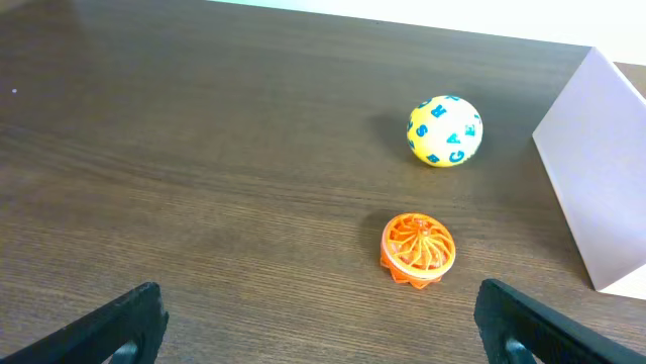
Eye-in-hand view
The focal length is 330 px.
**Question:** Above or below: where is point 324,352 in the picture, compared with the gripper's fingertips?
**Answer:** In the picture, point 324,352 is below the gripper's fingertips.

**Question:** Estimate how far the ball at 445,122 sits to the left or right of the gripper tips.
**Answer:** 10.3 centimeters to the right.

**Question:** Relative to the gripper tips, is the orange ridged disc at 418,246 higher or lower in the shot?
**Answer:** The orange ridged disc at 418,246 is higher in the shot.

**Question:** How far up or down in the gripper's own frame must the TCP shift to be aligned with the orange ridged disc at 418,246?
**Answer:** You'd move 6.9 centimeters down.

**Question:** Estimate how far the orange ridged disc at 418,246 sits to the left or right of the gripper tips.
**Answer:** 6.7 centimeters to the right.

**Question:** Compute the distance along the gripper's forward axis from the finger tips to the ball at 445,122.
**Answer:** Looks like 20.0 centimeters.

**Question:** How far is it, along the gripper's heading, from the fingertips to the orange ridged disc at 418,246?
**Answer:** 11.6 centimeters in the pointing direction.

